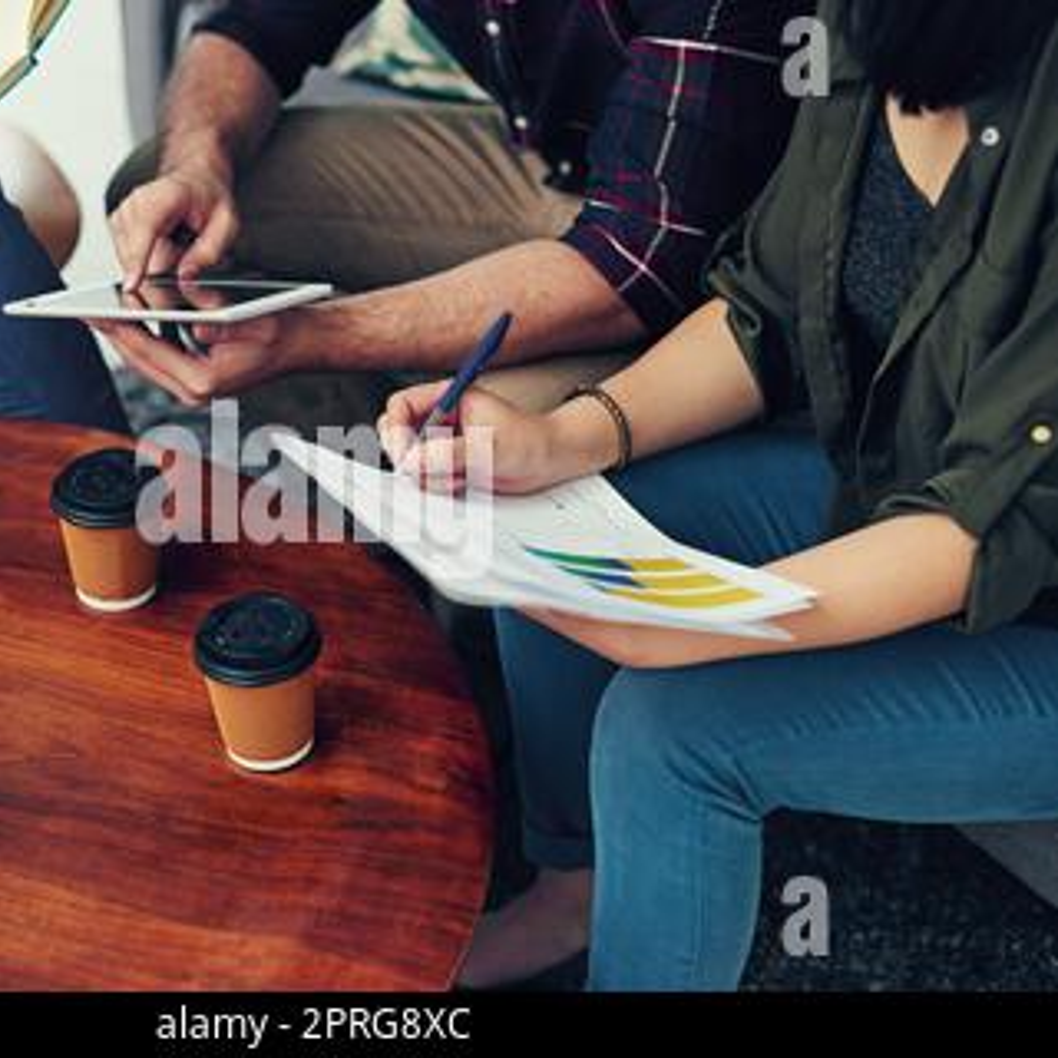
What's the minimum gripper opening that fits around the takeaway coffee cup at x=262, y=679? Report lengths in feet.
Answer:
Approx. 0.2ft.
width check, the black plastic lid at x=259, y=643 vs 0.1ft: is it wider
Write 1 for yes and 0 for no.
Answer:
1
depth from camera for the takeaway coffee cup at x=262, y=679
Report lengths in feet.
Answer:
Approx. 4.5ft.
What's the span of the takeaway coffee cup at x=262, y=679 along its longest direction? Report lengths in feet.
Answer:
Approx. 0.4ft.
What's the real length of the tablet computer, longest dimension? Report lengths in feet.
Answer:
Approx. 0.8ft.
